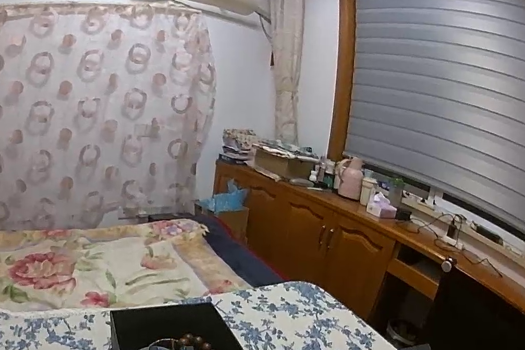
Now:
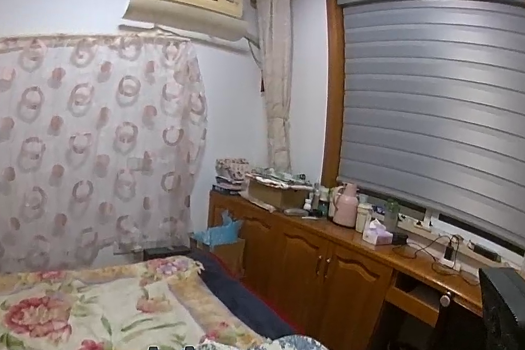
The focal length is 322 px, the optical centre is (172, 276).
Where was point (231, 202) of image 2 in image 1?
[237, 171]
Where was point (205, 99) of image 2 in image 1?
[214, 70]
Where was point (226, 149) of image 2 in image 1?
[233, 119]
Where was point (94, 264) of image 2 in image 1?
[99, 226]
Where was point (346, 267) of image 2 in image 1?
[350, 238]
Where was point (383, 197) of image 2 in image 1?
[388, 174]
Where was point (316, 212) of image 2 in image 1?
[321, 184]
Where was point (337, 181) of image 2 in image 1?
[343, 155]
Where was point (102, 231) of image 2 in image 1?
[108, 195]
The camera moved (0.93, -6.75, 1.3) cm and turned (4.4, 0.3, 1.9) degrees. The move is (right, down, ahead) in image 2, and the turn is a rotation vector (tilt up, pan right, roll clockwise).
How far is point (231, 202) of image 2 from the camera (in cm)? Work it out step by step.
In image 1: (237, 171)
Lens distortion: too large to triangulate
Depth by eye ≈ 220.4 cm
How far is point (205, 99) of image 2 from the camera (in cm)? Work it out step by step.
In image 1: (214, 70)
Lens distortion: too large to triangulate
Depth by eye ≈ 209.2 cm
